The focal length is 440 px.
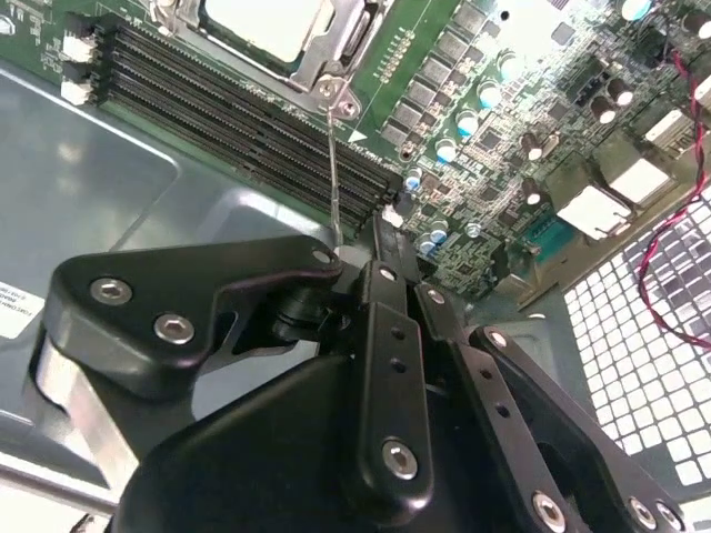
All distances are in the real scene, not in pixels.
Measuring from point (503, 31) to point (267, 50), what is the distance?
0.299 feet

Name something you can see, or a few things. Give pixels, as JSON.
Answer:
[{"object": "thin wire socket lever", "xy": [334, 167]}]

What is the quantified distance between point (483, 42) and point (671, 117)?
0.242 ft

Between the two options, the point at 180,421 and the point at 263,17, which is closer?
the point at 180,421

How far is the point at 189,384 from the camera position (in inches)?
2.86

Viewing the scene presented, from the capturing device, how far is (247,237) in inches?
8.32

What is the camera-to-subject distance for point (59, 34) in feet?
0.623

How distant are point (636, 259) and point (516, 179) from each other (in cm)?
6.1

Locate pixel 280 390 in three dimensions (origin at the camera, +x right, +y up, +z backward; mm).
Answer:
(-13, -22, -76)

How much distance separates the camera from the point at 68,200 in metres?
0.173

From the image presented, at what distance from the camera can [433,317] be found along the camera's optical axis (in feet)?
0.382

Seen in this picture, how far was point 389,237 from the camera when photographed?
0.487 ft

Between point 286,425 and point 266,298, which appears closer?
point 286,425

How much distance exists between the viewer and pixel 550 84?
0.567ft

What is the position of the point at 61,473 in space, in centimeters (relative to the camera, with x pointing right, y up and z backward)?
(-7.4, -5.3, -10.9)

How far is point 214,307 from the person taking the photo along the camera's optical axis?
81 mm

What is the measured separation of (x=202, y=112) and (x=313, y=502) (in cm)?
18.5

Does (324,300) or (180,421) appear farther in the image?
(324,300)
